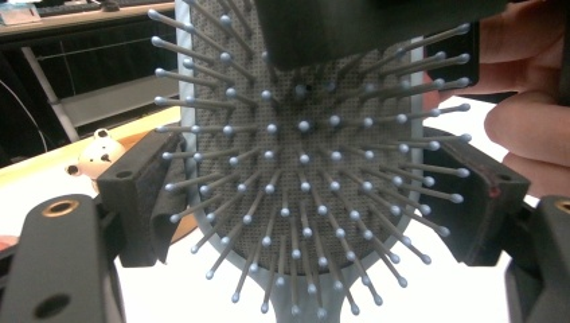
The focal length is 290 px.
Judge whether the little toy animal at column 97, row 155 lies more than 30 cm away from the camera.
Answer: No.
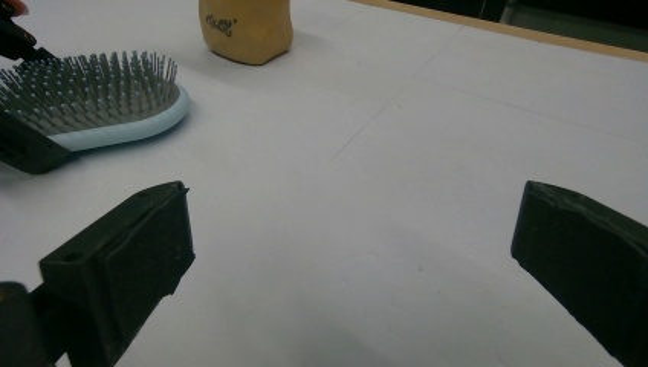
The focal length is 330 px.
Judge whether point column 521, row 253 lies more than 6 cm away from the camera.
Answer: Yes.
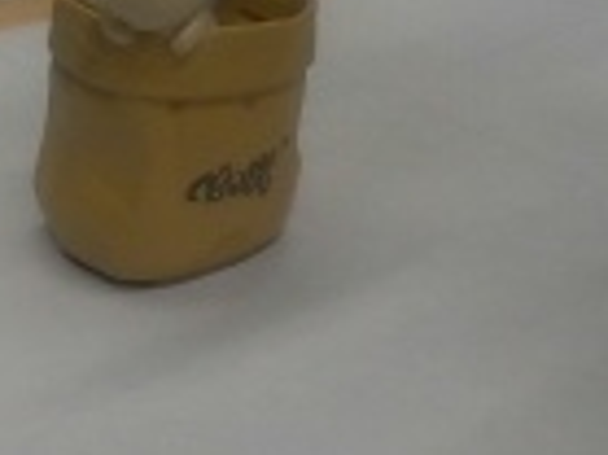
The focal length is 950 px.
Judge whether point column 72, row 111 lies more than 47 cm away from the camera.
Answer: No.
